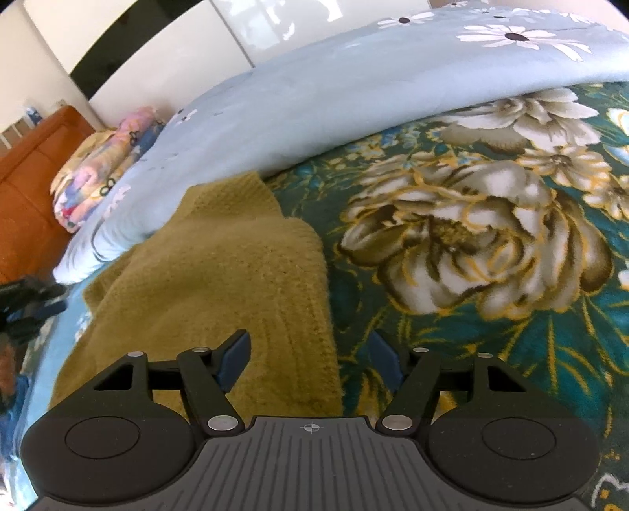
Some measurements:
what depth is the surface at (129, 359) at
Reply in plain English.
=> It's 77 millimetres away.
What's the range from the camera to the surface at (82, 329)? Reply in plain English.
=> Around 438 millimetres.
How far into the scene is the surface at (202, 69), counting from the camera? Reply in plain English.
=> Looks like 1286 millimetres.
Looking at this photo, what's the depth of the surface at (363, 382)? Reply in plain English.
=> Depth: 164 millimetres.
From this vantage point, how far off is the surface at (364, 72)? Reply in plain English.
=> 379 millimetres.
